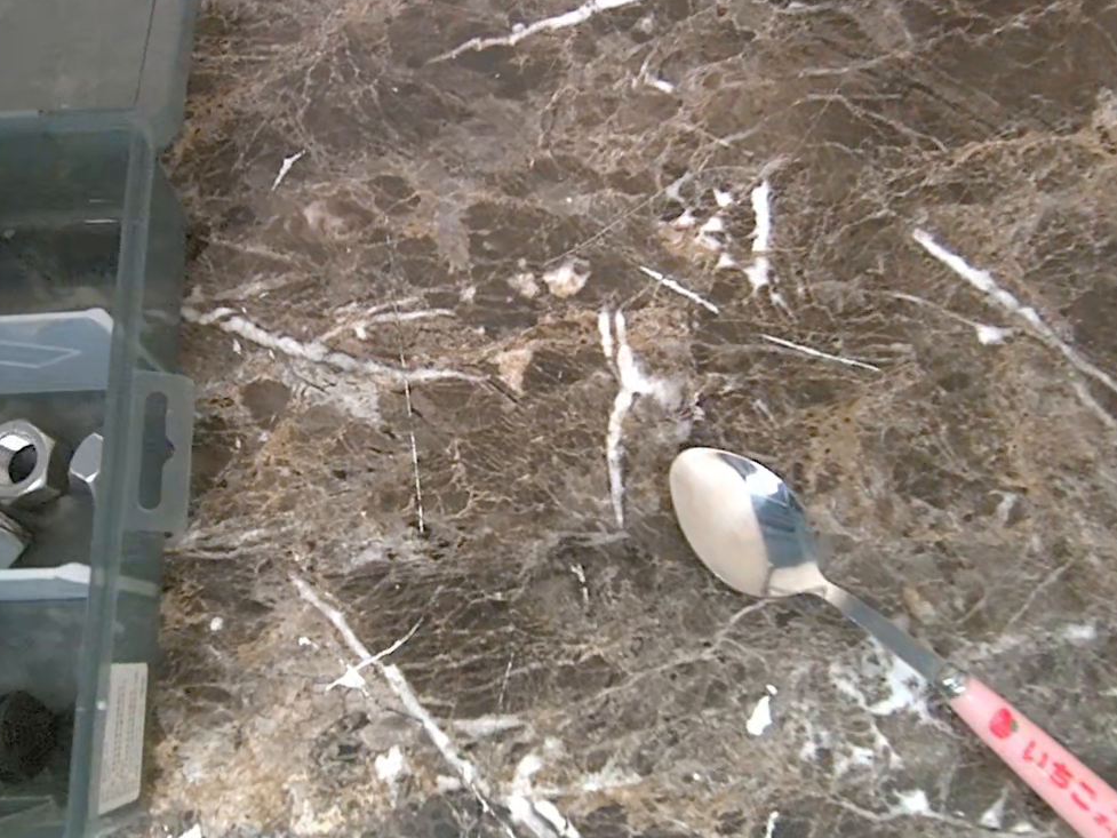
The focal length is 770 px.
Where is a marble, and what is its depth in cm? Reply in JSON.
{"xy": [982, 237], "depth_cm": 27.1}
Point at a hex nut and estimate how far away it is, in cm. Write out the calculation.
Pixel: (22, 460)
Edges: (20, 419), (20, 508)
Span in the image = 508 - 419 = 89 px
True span: about 2.7 cm
Distance = focal length * true span / span in the image = 770 * 2.7 / 89 = 23.4 cm
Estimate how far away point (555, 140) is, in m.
0.284
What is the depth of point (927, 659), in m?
0.221
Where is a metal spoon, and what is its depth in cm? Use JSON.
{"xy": [746, 527], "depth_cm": 23.4}
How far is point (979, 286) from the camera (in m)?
0.266
